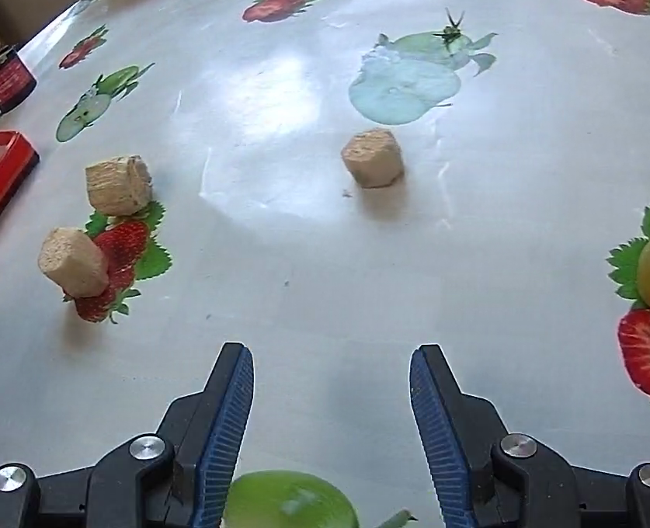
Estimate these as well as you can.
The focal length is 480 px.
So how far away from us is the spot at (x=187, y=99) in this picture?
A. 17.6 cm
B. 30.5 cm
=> B
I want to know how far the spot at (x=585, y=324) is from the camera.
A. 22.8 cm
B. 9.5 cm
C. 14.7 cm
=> C
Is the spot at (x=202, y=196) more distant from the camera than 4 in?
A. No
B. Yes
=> B
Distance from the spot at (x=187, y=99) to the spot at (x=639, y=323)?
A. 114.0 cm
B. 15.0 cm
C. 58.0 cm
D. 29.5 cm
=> D
